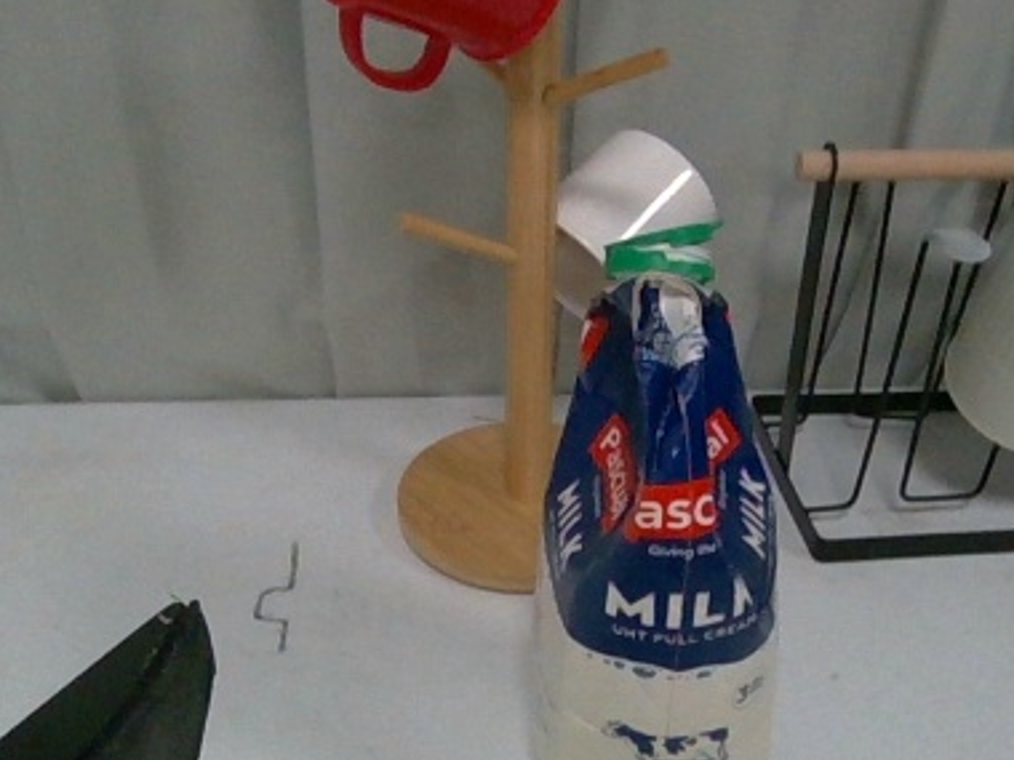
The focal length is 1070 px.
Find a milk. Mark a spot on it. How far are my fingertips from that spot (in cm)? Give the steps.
Where the fingertips would meet: at (624, 614), depth ≈ 10.2 cm
Milk: at (657, 612), depth ≈ 27.8 cm
Ahead = object depth - fingertip depth = 27.8 - 10.2 = 17.6 cm
Right of the fingertips ≈ 2.4 cm
Down from the fingertips ≈ 3.7 cm
Total distance = sqrt(ahead^2 + right^2 + down^2) = sqrt(17.6^2 + 2.4^2 + 3.7^2) = 18.1 cm
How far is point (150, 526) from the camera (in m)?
0.521
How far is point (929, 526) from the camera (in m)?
0.519
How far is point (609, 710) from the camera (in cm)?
30.6
